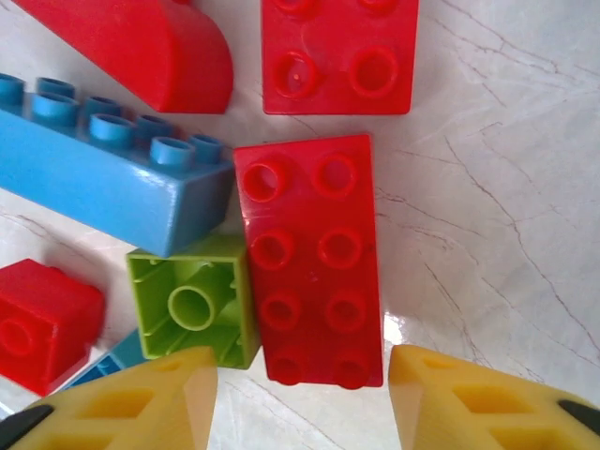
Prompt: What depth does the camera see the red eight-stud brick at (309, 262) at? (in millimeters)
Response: 89 mm.

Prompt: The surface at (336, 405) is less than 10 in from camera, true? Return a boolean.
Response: True

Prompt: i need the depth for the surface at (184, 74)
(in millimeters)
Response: 74 mm.

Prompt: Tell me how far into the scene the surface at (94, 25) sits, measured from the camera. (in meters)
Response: 0.07 m.

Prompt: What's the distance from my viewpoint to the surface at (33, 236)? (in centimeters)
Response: 13 cm.

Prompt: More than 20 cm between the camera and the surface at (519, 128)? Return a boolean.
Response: False

